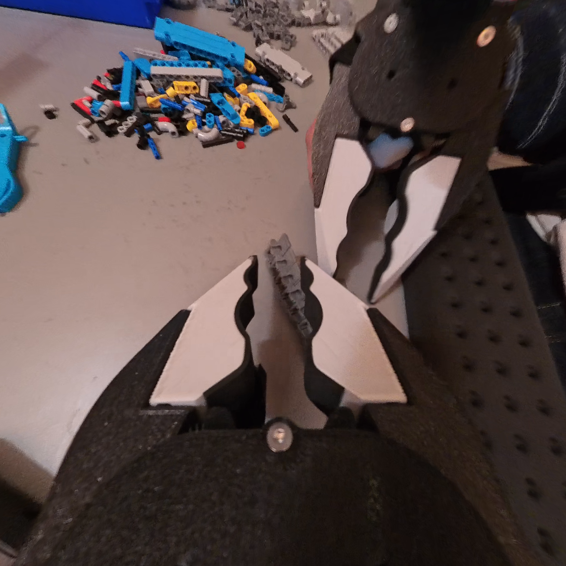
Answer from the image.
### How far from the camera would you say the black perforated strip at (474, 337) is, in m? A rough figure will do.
0.17 meters or so.

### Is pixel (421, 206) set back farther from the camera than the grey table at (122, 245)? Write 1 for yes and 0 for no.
0

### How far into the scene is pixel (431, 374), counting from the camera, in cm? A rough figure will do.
Roughly 7 centimeters.

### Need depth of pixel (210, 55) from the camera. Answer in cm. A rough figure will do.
25 centimeters.

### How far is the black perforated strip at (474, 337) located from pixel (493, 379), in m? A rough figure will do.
0.03 meters or so.

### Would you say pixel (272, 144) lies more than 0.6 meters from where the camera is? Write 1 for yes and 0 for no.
0

